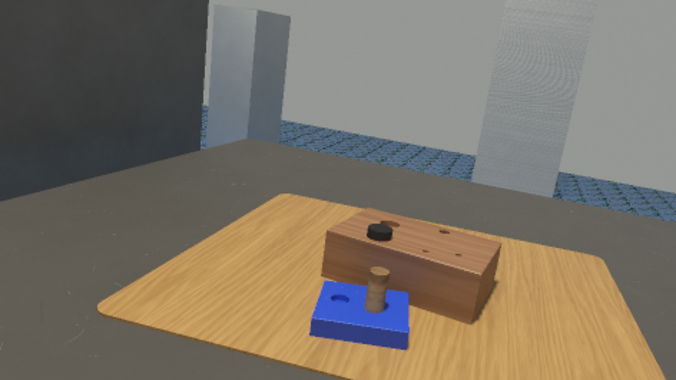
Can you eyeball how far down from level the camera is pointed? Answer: 16°
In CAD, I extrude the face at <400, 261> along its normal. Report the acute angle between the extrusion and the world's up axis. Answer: 90°
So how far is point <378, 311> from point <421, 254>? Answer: 6.5 cm
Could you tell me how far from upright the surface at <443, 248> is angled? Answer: 90°
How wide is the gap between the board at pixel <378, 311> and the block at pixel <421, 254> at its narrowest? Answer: 0.7 cm
